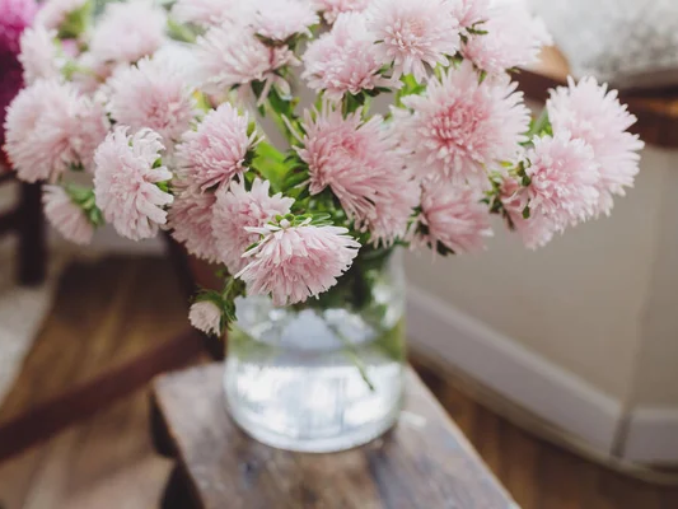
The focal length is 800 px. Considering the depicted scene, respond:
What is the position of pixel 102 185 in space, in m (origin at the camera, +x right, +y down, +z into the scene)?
(-0.17, -0.05, 0.57)

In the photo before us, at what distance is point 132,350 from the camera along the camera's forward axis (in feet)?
5.64

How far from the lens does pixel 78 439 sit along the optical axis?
4.94 ft

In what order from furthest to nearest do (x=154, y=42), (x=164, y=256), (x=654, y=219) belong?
(x=164, y=256), (x=654, y=219), (x=154, y=42)

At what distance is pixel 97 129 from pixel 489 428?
1.12 m

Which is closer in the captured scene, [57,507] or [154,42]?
[154,42]

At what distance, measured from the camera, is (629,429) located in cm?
145

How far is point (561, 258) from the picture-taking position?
4.64 ft

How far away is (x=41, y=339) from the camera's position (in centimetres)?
173

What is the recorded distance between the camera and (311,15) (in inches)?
24.4

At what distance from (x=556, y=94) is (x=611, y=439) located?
39.5 inches

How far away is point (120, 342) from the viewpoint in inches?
68.5

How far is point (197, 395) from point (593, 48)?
784 mm

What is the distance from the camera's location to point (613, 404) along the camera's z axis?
1456mm

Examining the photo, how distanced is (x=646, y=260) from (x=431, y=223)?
785 millimetres

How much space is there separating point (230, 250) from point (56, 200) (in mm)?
199

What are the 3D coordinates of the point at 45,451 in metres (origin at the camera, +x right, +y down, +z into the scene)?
(-0.55, 0.37, 1.48)

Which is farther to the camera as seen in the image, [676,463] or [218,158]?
[676,463]

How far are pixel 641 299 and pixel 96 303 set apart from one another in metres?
1.19

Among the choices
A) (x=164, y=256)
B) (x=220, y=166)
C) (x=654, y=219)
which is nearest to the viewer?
(x=220, y=166)

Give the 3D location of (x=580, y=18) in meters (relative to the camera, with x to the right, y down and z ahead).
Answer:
(0.38, -0.37, 1.26)

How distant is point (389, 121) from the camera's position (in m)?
0.69

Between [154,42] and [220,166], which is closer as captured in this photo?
[220,166]
